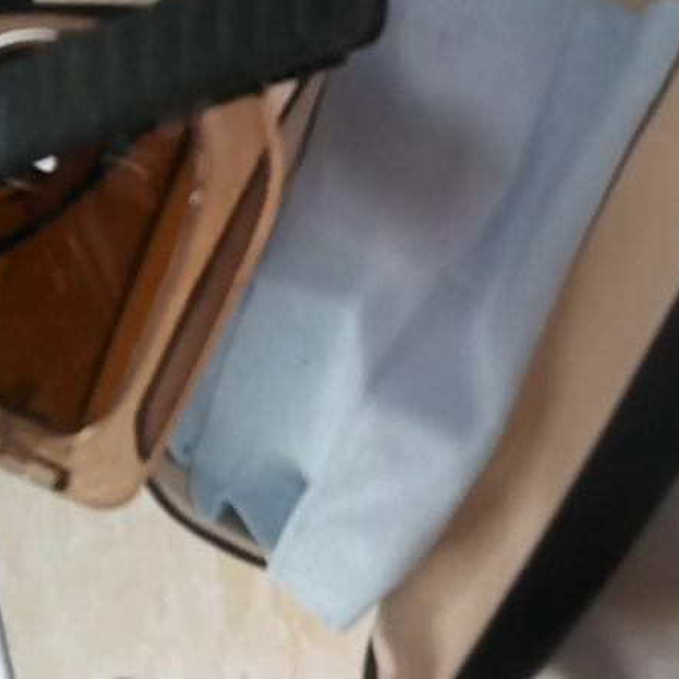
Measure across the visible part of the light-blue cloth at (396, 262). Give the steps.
Actual size ≈ 5.2 cm
Opposite edges: (284, 209), (541, 330)
Size in the image = √((541 - 284)² + (330 - 209)²) = 284 px
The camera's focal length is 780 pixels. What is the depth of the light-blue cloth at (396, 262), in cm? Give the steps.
Depth = focal length × actual size / size in the image = 780 × 5.2 / 284 = 14.3 cm
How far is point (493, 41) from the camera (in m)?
0.154
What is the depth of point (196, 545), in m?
0.193
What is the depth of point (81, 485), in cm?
9.7
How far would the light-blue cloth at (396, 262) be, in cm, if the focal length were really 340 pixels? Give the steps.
Depth = focal length × actual size / size in the image = 340 × 5.2 / 284 = 6.2 cm
